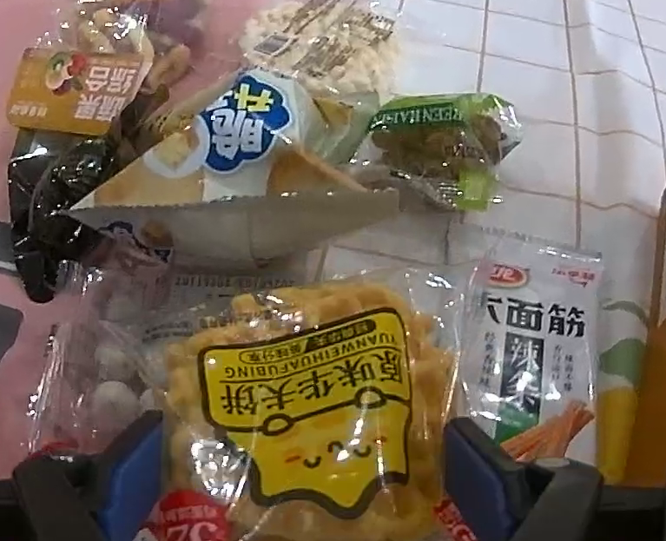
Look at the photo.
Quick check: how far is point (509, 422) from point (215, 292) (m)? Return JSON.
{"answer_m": 0.104}
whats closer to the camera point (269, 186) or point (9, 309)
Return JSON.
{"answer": "point (269, 186)"}
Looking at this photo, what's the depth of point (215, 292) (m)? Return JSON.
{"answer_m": 0.213}
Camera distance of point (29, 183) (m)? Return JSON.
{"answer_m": 0.245}
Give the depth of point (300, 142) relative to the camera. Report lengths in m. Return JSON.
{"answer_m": 0.191}
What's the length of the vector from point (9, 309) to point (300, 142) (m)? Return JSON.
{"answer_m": 0.130}
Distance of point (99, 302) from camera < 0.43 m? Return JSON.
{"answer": true}
